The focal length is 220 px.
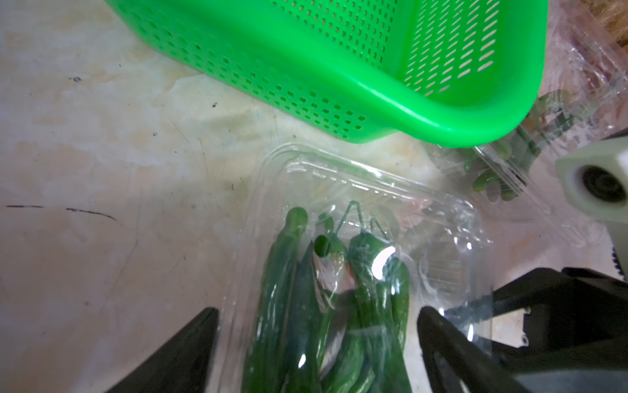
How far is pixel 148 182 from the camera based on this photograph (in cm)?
13.3

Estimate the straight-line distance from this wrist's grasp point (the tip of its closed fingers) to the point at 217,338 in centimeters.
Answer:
7.4

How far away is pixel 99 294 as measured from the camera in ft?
0.386

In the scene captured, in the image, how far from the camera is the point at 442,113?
82 millimetres

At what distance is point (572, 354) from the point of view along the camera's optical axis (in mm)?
93

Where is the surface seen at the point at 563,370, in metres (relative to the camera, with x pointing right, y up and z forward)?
(0.099, -0.066, 0.088)

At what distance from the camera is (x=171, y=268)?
0.424 ft

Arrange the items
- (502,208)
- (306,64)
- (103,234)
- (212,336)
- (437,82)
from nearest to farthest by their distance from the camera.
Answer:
1. (306,64)
2. (212,336)
3. (103,234)
4. (437,82)
5. (502,208)

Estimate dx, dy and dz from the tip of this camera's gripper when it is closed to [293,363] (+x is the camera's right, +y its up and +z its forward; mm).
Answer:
(-10, -21, 3)

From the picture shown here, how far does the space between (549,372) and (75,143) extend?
0.253m

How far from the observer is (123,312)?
11.9 cm

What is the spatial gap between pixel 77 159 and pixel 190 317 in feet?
0.349

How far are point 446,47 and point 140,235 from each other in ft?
0.750

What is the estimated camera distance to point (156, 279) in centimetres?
12.6

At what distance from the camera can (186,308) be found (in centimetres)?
12.8

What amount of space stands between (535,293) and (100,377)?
0.801 feet

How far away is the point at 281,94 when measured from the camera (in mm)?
129

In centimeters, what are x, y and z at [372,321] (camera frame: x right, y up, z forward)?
(2.8, -5.9, 10.9)

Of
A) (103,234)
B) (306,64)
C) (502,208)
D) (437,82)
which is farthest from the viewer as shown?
(502,208)

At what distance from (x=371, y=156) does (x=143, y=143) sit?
0.160m

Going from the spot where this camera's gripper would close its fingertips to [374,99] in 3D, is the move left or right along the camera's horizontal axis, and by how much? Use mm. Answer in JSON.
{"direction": "right", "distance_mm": 20}

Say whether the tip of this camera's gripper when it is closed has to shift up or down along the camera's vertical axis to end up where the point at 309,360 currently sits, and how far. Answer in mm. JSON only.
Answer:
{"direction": "down", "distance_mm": 19}

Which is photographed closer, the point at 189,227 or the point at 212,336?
the point at 212,336

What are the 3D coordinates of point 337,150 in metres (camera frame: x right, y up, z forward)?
(0.018, 0.033, 0.175)

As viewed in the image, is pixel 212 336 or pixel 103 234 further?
pixel 103 234

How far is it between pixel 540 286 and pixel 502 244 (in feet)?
0.296
